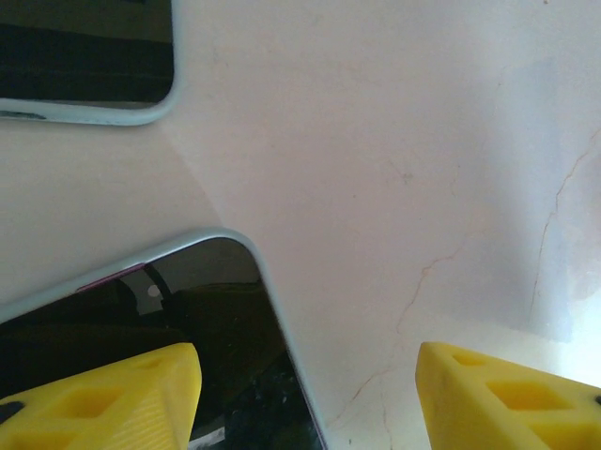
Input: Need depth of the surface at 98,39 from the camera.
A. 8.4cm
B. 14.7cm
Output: A
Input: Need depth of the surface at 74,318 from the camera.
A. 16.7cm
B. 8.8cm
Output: B
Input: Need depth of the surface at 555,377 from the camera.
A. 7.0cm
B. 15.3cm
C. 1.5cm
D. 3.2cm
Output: A
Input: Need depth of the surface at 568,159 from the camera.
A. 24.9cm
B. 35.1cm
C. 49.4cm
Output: A
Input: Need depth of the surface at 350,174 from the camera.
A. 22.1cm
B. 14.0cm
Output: B
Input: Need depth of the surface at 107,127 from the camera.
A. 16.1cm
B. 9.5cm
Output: B
